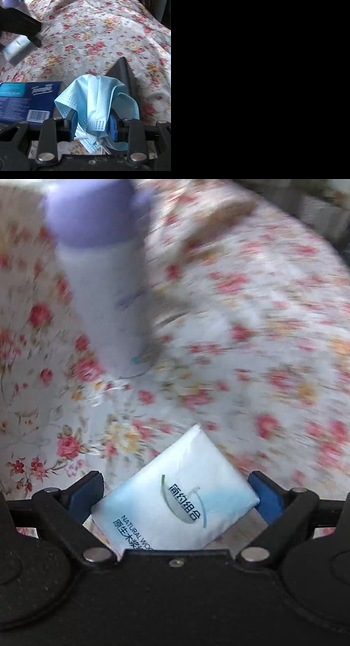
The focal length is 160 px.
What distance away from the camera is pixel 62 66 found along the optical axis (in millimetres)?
375

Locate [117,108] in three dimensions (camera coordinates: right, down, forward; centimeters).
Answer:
(3.1, 2.2, 14.9)

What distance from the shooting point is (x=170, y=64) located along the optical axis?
33.1 cm

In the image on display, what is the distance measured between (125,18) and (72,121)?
399 millimetres

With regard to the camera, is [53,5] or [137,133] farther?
[53,5]

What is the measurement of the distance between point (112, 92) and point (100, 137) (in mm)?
43

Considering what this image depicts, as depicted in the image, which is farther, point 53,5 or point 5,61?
point 53,5

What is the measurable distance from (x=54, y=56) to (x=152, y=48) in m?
0.253

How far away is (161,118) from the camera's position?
0.250 metres

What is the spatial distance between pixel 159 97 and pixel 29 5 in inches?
26.01

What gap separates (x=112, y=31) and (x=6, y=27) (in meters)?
0.287

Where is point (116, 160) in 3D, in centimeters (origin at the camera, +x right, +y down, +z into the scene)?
(1.3, 3.3, 6.2)

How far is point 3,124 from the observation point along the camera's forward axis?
25.1 centimetres

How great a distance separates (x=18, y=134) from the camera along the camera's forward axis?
0.081 m

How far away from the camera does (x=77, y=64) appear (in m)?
0.367

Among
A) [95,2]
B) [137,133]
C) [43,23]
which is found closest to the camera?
[137,133]

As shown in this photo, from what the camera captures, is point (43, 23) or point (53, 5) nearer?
point (43, 23)

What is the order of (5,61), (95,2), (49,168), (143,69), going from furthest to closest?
1. (95,2)
2. (5,61)
3. (143,69)
4. (49,168)

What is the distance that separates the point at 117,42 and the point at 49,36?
0.726 ft

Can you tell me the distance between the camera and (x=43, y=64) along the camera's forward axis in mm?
396

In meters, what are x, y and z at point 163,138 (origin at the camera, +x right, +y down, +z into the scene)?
(0.042, 0.030, 0.075)

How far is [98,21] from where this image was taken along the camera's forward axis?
18.17 inches

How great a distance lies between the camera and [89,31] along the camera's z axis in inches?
17.30
